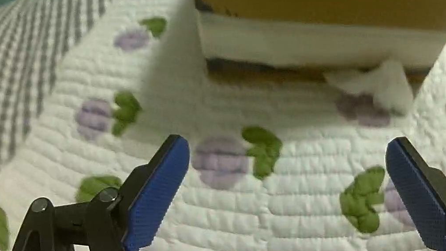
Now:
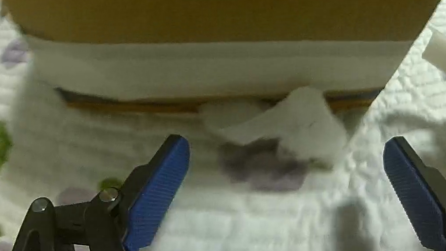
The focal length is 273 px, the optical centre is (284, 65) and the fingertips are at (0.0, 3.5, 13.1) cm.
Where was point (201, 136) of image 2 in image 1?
[320, 95]
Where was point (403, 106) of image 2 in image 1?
[444, 84]
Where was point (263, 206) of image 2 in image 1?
[367, 134]
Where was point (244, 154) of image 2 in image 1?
[352, 103]
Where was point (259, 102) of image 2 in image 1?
[360, 70]
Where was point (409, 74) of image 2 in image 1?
out of view
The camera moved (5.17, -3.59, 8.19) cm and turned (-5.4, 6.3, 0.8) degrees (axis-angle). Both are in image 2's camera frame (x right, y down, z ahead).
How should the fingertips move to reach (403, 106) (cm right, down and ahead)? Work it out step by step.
Same point in image 1: (444, 84)
Lens distortion: noticeable, but triangulation still works here
Corrected for the turn = (444, 84) rotated by (5.4, -6.3, -0.8) degrees = (406, 56)
Parallax in y = 56 - 106 = -50 px
Pixels from centre = 56 - 65 = -9 px
Depth = (focal length * move down - pixels from centre * move ahead) / parallax = (273 * (-3.59) - (-9) * 8.19) / (-50) = (-980.07 - (-73.71)) / (-50) = -906.36 / (-50) = 18.1 cm
Right of the camera: about 8.5 cm
Down from the camera: about 2.9 cm
Offset = (right, down, depth) - fingertips = (8.5, 2.9, 18.1) - (0.0, 3.5, 13.1) = (8.5, -0.6, 5.0) cm
Between the fingers? no
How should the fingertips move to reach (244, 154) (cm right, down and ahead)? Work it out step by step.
Same point in image 1: (352, 103)
Lens distortion: small
Corrected for the turn = (352, 103) rotated by (5.4, -6.3, -0.8) degrees = (321, 76)
Parallax in y = 76 - 154 = -78 px
Pixels from centre = 76 - 65 = 11 px
Depth = (focal length * move down - pixels from centre * move ahead) / parallax = (273 * (-3.59) - 11 * 8.19) / (-78) = (-980.07 - 90.09) / (-78) = -1070.16 / (-78) = 13.7 cm
Right of the camera: about -2.1 cm
Down from the camera: about 4.7 cm
Offset = (right, down, depth) - fingertips = (-2.1, 4.7, 13.7) - (0.0, 3.5, 13.1) = (-2.1, 1.2, 0.6) cm
Between the fingers? maybe
